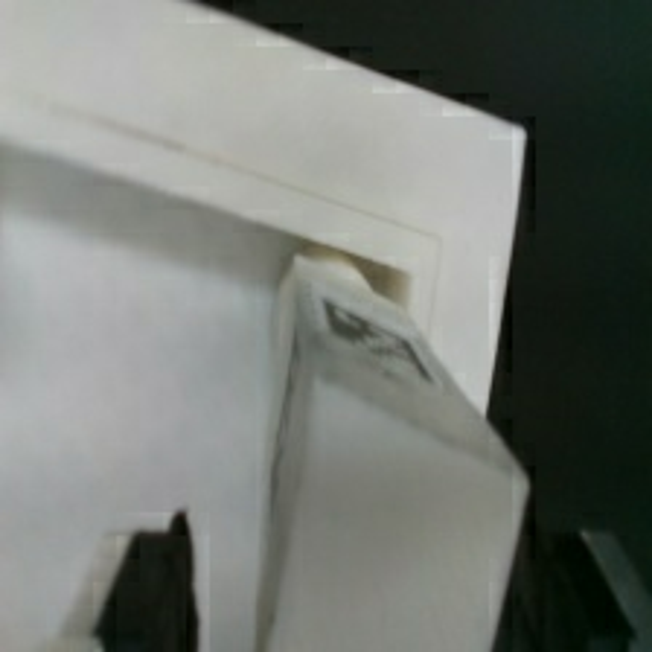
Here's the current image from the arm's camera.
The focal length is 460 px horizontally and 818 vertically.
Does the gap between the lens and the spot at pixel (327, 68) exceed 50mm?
yes
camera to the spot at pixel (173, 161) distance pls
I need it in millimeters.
117mm
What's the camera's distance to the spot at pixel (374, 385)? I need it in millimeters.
64mm
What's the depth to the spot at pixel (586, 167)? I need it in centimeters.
15.9cm
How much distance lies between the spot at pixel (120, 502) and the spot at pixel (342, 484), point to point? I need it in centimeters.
11.9cm
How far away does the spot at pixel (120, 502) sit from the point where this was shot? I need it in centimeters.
15.5cm
